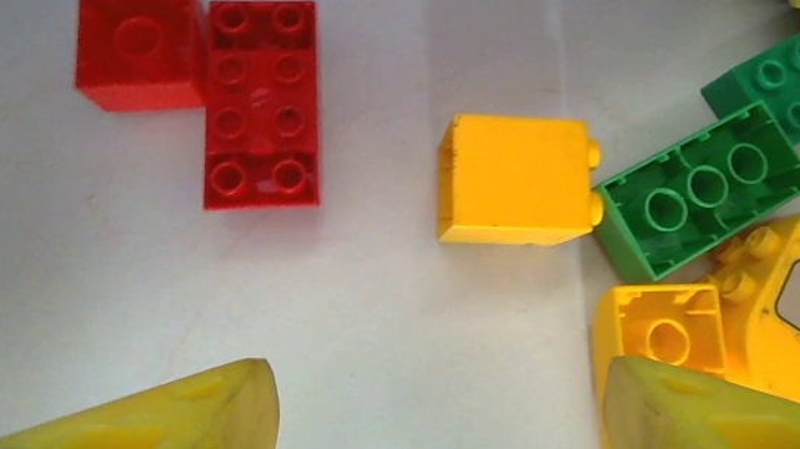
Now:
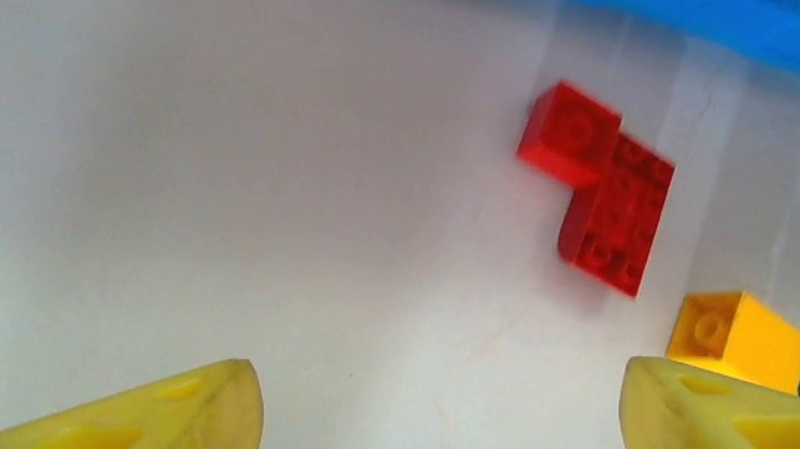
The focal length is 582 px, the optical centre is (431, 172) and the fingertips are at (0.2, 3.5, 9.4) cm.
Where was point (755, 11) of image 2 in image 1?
out of view
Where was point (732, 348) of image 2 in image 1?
[464, 197]
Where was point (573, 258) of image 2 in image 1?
[207, 202]
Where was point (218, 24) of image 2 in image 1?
out of view
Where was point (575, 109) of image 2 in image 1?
[118, 16]
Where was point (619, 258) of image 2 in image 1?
[266, 166]
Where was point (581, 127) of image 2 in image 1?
[142, 32]
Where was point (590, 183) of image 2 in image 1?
[197, 93]
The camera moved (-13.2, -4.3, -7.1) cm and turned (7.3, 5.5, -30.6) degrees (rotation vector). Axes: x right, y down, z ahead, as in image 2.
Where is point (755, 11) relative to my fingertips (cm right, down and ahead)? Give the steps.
Same point in image 1: out of view, so can't triangulate
Estimated depth ≈ 24.4 cm
Right of the camera ≈ 13.8 cm
Down from the camera ≈ -6.9 cm
Offset = (right, down, depth) - fingertips = (13.8, -6.9, 24.4) - (0.2, 3.5, 9.4) = (13.6, -10.4, 15.0) cm
Between the fingers? no
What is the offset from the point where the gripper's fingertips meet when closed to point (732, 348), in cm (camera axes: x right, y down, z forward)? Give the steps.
Same point in image 1: (464, 197)
Lens distortion: small
Without the rotation = (464, 197) rotated by (-7.3, -5.5, 30.6) degrees = (374, 268)
Disparity in x = 374 - 732 = -358 px
Pixels from centre = 374 - 431 = -57 px
Depth = (focal length · move right - pixels from centre · move ahead) / disparity = (582 · (-13.2) - (-57) · (-7.1)) / (-358) = (-7682.4 - 404.7) / (-358) = -8087.1 / (-358) = 22.6 cm
Right of the camera ≈ 11.9 cm
Down from the camera ≈ 6.9 cm
Offset = (right, down, depth) - fingertips = (11.9, 6.9, 22.6) - (0.2, 3.5, 9.4) = (11.7, 3.4, 13.2) cm
Between the fingers? no
